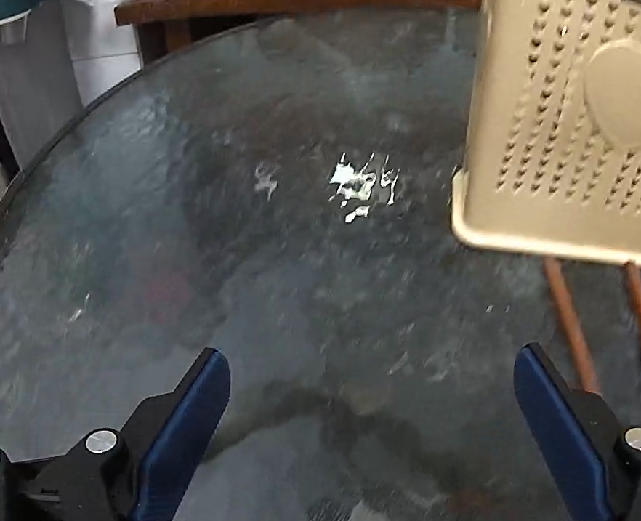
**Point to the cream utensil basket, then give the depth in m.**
(614,119), 0.146 meters

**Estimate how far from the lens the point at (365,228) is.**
0.234 meters

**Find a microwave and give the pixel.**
I can't spot any microwave.

